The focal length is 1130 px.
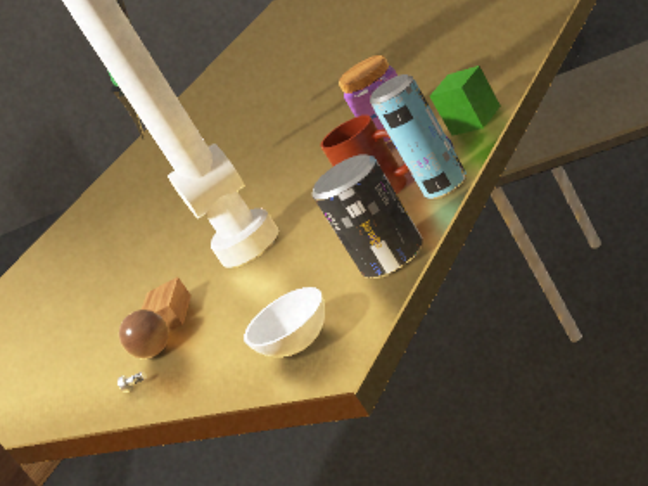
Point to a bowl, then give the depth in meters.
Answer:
(285, 320), 1.166 meters

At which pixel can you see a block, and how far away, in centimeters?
[465,101], 133.9 centimeters

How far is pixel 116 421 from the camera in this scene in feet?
3.993

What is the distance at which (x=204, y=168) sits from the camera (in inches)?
53.40

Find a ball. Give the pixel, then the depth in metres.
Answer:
[144, 334], 1.276 metres

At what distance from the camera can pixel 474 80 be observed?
1348 mm

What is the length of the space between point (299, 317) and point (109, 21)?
1.259 ft

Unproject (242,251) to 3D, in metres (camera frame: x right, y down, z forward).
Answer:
(-0.099, 0.011, 1.385)

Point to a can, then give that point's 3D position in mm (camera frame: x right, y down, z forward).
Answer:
[367, 217], at (43, -26, 1125)

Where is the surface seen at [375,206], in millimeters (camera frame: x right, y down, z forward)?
(52, -36, 1125)

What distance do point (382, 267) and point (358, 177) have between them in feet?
0.324

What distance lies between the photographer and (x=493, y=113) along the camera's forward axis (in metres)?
1.368

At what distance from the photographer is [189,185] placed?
4.451ft

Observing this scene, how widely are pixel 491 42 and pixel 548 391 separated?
42.15 inches

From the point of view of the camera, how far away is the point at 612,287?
264.9 cm

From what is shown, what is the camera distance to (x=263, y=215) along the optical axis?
1403 mm

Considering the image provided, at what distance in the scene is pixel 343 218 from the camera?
1.129m
